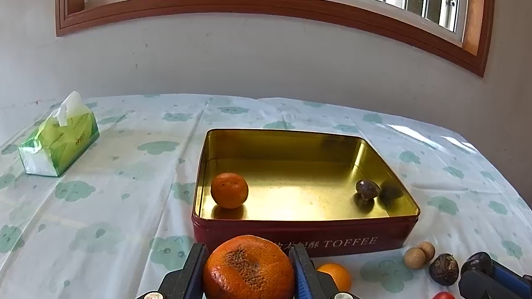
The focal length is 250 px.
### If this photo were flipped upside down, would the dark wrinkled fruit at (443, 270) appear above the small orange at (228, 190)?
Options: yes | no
yes

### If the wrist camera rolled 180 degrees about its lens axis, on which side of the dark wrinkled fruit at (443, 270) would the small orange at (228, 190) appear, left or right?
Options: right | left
right

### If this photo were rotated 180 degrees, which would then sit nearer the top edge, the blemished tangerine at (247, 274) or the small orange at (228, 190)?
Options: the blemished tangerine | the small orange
the blemished tangerine

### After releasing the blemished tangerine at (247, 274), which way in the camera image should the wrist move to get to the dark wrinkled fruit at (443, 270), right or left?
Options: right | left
right

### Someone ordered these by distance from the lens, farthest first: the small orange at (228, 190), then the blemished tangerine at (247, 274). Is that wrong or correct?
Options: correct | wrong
correct

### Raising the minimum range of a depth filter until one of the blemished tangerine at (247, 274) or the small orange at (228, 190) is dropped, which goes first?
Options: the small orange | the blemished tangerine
the blemished tangerine

